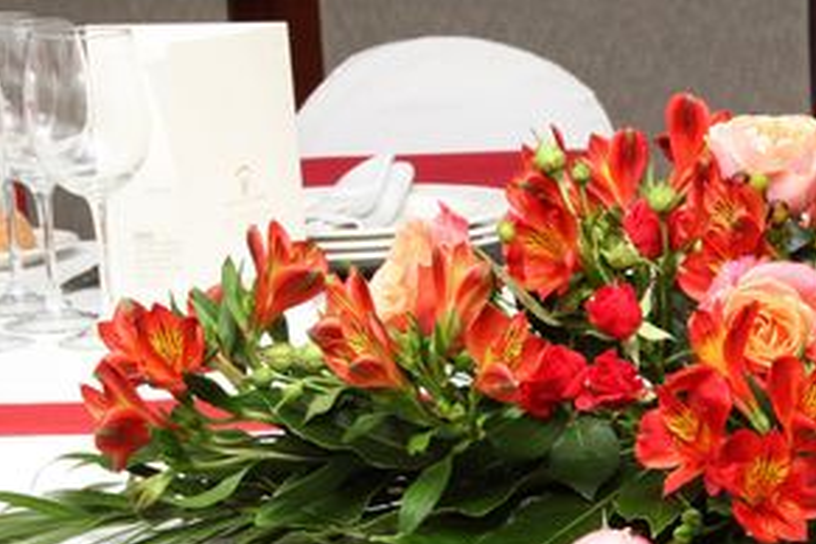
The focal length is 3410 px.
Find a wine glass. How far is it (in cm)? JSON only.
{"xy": [88, 116], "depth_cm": 254.7}
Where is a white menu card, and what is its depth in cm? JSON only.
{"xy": [206, 155], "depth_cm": 261.4}
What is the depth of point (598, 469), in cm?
196.3
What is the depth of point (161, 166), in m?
2.59
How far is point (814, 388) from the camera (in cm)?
190.1
